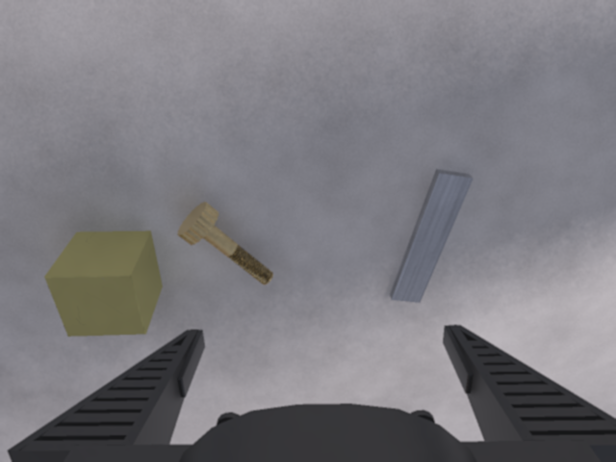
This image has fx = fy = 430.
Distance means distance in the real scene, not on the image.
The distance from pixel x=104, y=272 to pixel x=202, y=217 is 45 millimeters.
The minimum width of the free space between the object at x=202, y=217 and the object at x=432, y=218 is 65 millimeters.
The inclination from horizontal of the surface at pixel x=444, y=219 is 0°.
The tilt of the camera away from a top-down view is 33°.
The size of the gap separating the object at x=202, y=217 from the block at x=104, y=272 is 16 millimeters.
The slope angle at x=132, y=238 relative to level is 90°.
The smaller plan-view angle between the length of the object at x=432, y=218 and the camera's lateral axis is 79°.
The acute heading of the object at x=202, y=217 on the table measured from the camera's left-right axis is 48°.
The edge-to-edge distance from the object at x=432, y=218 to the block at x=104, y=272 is 119 millimeters.
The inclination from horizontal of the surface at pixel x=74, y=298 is 0°.
